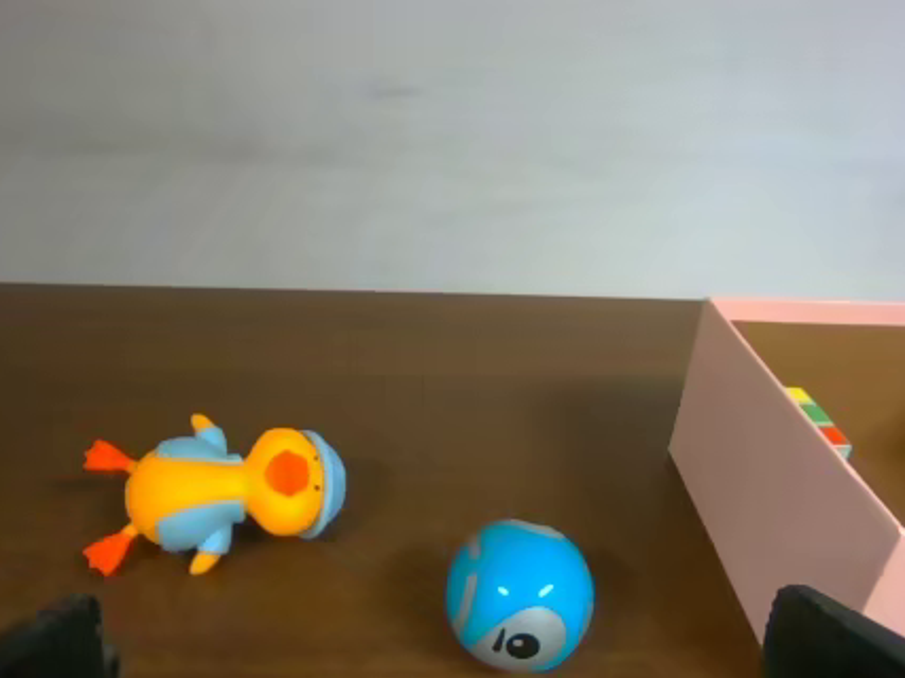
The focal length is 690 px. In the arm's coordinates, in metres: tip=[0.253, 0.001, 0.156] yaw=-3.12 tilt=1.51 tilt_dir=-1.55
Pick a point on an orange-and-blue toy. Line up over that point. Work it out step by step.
Orange-and-blue toy: at (196, 486)
Going straight down, the gripper lands: below the image
Error right in the image ≈ -0.108 m
Error up in the image ≈ 0.181 m
Image right, in the arm's axes = (cos(yaw), sin(yaw)) = (cos(-3.12), sin(-3.12)) = (-1.000, -0.022)
Image up, in the arm's axes = (-sin(yaw), cos(yaw)) = (0.022, -1.000)
Move = error right * image right + error up * image up = -0.108 * (-1.000, -0.022) + 0.181 * (0.022, -1.000) = (0.112, -0.179) m
Goal = tip + move = (0.253, 0.001) + (0.112, -0.179) = (0.365, -0.178) m
Distance to move = sqrt(0.112^2 + (-0.179)^2) = 0.211 m
Lined up before moving (within 0.02 m)? 0.211 >= 0.02, so no
